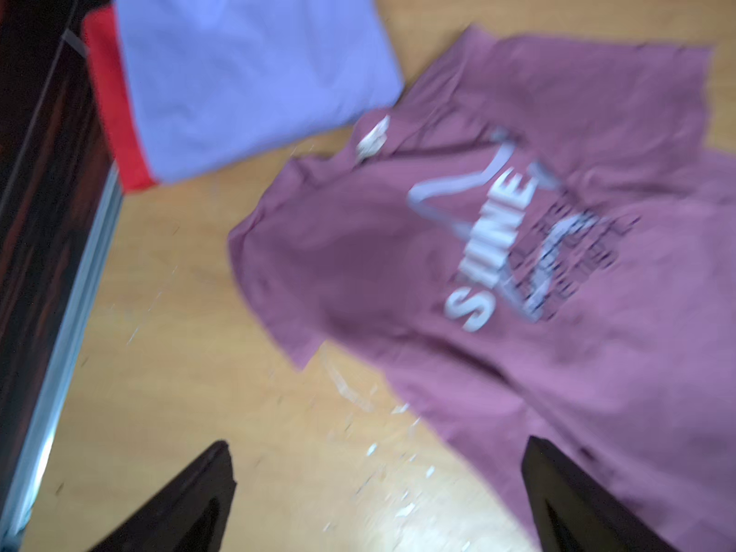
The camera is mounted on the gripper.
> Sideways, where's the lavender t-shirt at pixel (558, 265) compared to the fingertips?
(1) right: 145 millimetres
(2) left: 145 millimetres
(1) right: 145 millimetres
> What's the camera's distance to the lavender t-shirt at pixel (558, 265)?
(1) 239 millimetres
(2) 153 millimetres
(1) 239 millimetres
